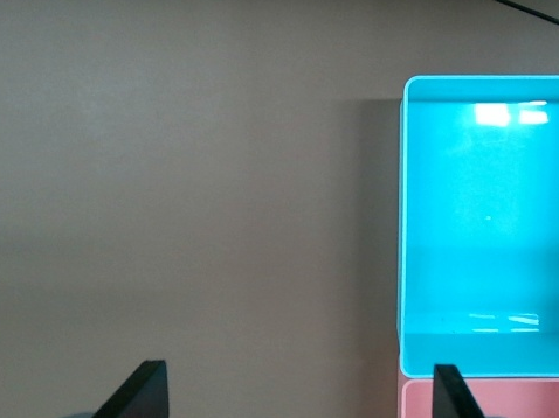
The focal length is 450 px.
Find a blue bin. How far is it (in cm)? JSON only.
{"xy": [519, 164], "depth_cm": 56.2}
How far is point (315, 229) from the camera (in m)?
0.575
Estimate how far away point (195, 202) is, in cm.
57.2
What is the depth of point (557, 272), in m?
0.577
